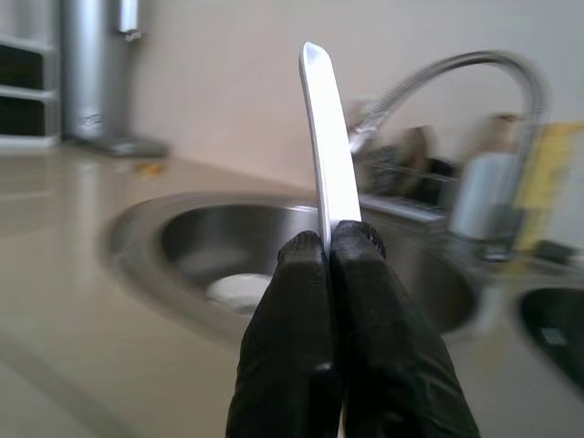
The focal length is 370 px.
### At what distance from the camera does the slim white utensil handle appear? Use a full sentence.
From the lens, the slim white utensil handle is about 113 mm away.

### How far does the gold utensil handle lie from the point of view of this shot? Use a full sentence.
I'd need a view that shows the gold utensil handle, and this one doesn't.

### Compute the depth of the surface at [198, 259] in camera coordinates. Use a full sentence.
The distance between the camera and the surface at [198, 259] comes out to 524 mm.

